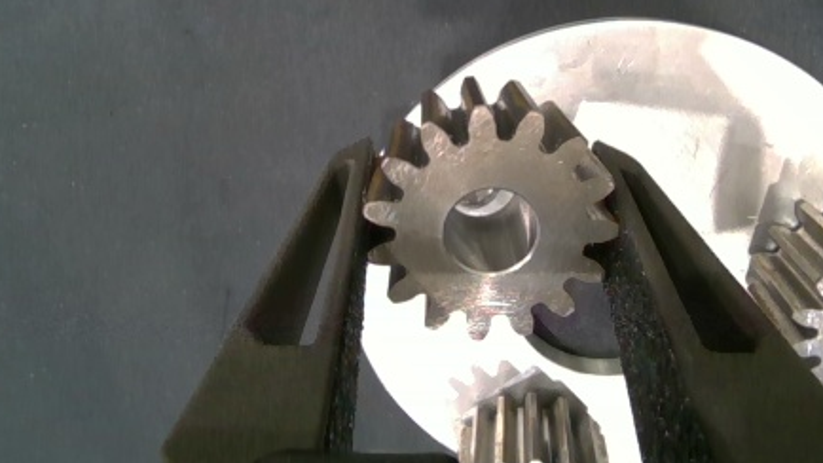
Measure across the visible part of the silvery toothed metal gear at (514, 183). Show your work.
Physical size ≈ 4.0 cm
Endpoints: (416, 295), (569, 122)
Size in pixels = √((569 - 416)² + (295 - 122)²) = 231 px
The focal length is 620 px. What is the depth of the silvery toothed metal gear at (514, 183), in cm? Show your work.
Depth = focal length · physical size / size in pixels = 620 · 4.0 / 231 = 10.7 cm
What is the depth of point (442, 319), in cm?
11.0
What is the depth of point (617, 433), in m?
0.17
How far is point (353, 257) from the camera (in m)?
0.09
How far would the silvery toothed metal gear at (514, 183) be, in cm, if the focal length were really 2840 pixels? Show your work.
Depth = focal length · physical size / size in pixels = 2840 · 4.0 / 231 = 49.2 cm
